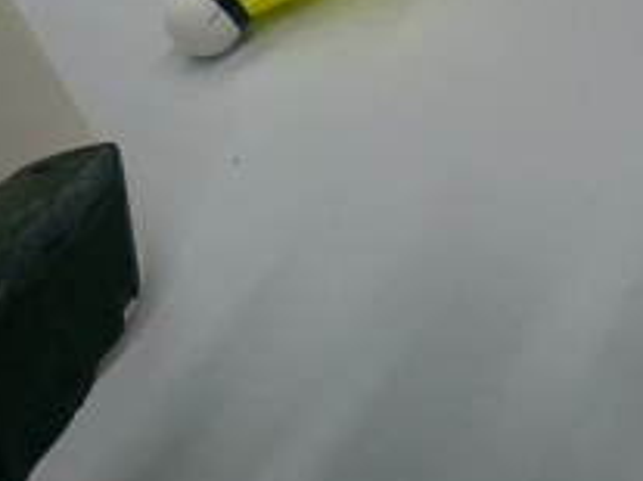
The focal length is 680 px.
Q1. What's the range from the camera to the spot at column 579, row 60? Round it. Reply in plain English.
A1. I'd estimate 20 cm.

Q2. Is the spot at column 35, row 327 out past 4 cm from the camera?
A2. Yes.

Q3. Report the depth value at the spot at column 119, row 246. Round it. Reply in plain English.
A3. 10 cm or so.

Q4. distance camera the spot at column 191, row 380
Round it. Reply in plain English.
A4. I'd say 16 cm.

Q5. Camera-to-spot at column 228, row 209 range? Round it. Reply in plain English.
A5. Estimated at 19 cm.

Q6. what depth is the spot at column 517, row 290 at
Round it. Reply in plain English.
A6. It's roughly 15 cm from the lens.

Q7. For this image, determine the depth of the spot at column 548, row 7. Round it. Reply in plain English.
A7. Somewhere near 22 cm.

